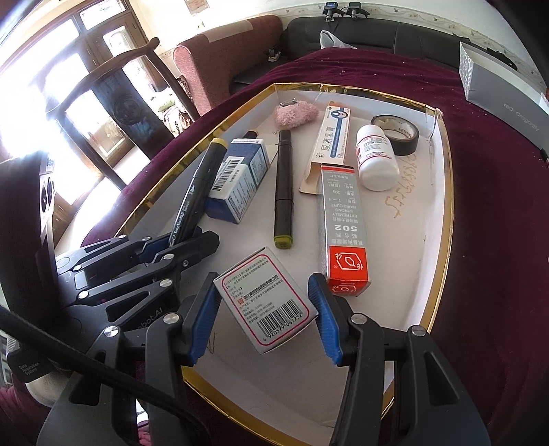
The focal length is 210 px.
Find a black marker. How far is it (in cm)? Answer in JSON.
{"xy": [191, 209], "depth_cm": 14.7}
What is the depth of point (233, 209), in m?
0.165
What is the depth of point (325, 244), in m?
0.119
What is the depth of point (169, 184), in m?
0.192
